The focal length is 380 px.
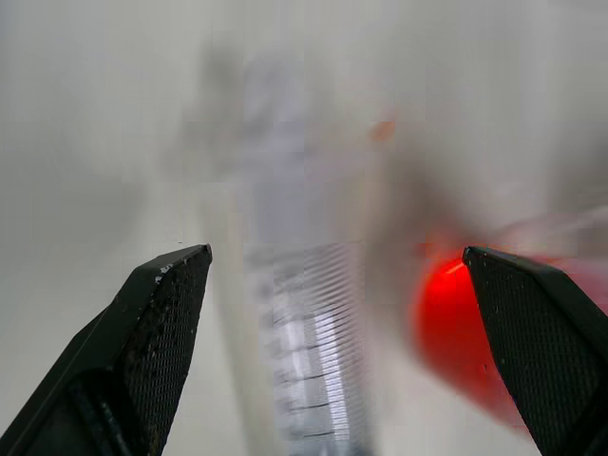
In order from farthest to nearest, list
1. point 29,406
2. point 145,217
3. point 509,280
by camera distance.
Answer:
point 145,217 → point 509,280 → point 29,406

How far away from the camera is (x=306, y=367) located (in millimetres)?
164

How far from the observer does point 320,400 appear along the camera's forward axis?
166 millimetres

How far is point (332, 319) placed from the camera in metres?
0.168

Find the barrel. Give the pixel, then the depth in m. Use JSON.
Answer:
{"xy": [309, 332], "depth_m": 0.164}

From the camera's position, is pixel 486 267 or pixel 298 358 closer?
pixel 486 267

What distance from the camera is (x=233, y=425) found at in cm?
15.3

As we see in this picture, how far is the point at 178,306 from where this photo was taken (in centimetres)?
7.8

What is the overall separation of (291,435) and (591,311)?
0.136 metres

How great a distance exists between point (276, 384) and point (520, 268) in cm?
11.6

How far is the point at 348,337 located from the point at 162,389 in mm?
112

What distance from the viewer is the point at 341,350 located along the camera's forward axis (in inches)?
6.66

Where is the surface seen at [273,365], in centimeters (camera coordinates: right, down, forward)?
(-1.4, 5.8, 15.9)

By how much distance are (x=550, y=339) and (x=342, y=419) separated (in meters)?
0.125

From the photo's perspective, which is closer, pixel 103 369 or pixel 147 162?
pixel 103 369

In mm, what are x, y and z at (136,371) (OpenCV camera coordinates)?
(-28, 24, 61)

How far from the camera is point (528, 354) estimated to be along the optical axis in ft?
0.241

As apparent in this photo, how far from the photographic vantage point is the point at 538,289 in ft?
0.233
